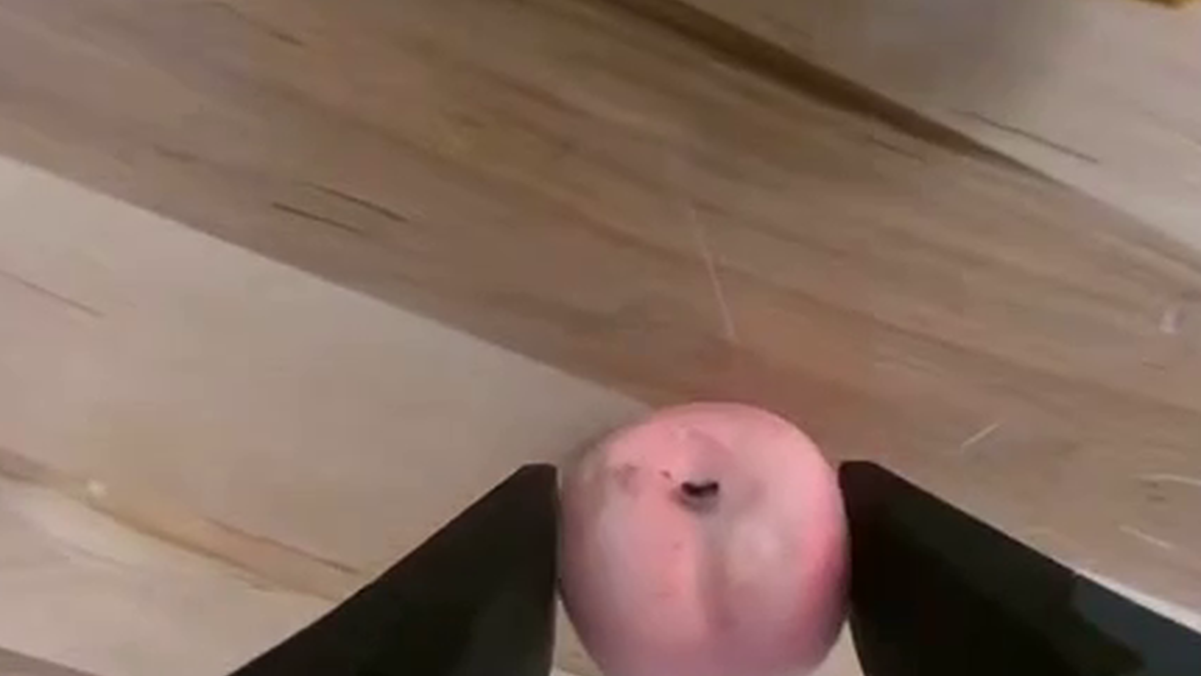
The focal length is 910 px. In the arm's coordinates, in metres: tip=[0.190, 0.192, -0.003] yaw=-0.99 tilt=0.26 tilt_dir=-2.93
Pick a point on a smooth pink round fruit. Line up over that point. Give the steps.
Smooth pink round fruit: pixel (702, 568)
Where the gripper would land: (711, 501)
Offset right in the image ~ 0.000 m
Offset up in the image ~ 0.009 m (measured in the arm's xy plane; from this camera angle, the point appears below the landing spot)
Image right, in the arm's axes = (cos(yaw), sin(yaw)) = (cos(-0.99), sin(-0.99)) = (0.549, -0.836)
Image up, in the arm's axes = (-sin(yaw), cos(yaw)) = (0.836, 0.549)
Move = offset right * image right + offset up * image up = 0.000 * (0.549, -0.836) + 0.009 * (0.836, 0.549) = (0.008, 0.005) m
New position = tip + move = (0.190, 0.192) + (0.008, 0.005) = (0.198, 0.197) m
Distance to move = sqrt(0.008**2 + 0.005**2) = 0.009 m
Lined up before the move (within 0.02 m)? 0.009 < 0.02, so yes
